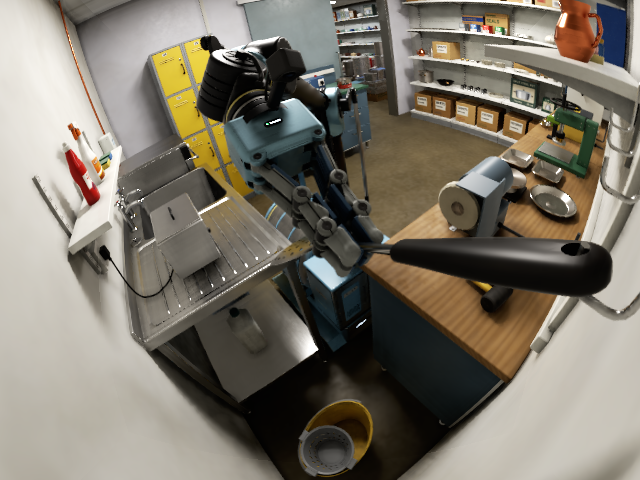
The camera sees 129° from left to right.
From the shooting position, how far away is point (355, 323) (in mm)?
1460

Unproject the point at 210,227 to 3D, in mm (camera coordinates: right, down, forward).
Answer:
(-471, -54, 1157)

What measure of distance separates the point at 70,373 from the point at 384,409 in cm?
137.5

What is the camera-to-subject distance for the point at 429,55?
11.163ft

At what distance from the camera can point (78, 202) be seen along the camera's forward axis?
0.749 metres

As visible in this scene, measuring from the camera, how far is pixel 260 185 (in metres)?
0.258

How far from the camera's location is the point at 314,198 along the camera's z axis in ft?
0.737

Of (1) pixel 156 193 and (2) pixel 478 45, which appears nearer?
(1) pixel 156 193

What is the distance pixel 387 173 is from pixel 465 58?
2.389 metres

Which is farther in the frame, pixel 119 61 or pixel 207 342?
pixel 119 61

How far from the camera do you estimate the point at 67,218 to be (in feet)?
2.015

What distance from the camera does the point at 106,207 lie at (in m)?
0.644

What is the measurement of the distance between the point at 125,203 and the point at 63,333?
1.189 m

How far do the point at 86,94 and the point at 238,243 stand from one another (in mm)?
1826

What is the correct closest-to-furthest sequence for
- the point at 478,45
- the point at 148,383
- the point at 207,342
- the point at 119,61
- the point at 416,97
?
the point at 148,383, the point at 207,342, the point at 119,61, the point at 478,45, the point at 416,97

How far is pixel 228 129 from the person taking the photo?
24.2cm

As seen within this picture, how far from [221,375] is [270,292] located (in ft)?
1.985

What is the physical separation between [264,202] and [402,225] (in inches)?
57.31

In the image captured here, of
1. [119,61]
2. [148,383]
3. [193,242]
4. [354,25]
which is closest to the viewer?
[148,383]

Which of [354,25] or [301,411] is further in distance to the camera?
[354,25]

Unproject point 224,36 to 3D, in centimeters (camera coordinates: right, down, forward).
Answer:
(-101.2, -215.7, 234.8)

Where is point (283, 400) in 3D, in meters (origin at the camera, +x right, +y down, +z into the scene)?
(-0.202, 0.889, 1.390)

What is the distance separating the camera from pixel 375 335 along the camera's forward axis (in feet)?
3.901
